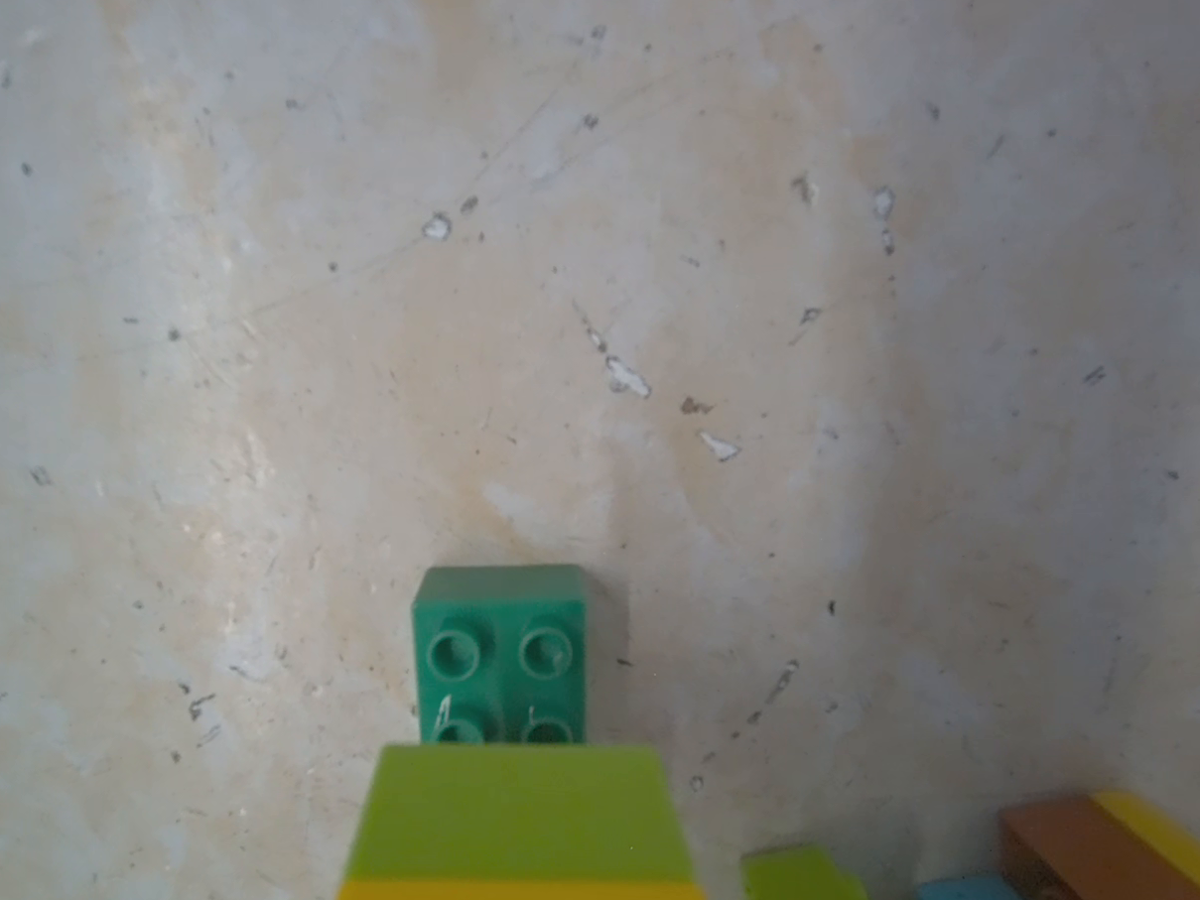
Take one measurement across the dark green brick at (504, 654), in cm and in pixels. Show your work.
Real size ≈ 3.1 cm
Endpoints: (415, 654), (586, 654)
Apparent size = 586 - 415 = 171 px
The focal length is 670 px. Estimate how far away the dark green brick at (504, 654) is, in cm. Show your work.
Distance from the camera = focal length * real size / apparent size = 670 * 3.1 / 171 = 12.1 cm
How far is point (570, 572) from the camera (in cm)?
13.2
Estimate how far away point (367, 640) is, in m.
0.141
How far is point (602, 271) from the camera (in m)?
0.123
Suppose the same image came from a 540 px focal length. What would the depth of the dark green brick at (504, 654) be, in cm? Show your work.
Distance from the camera = focal length * real size / apparent size = 540 * 3.1 / 171 = 9.8 cm
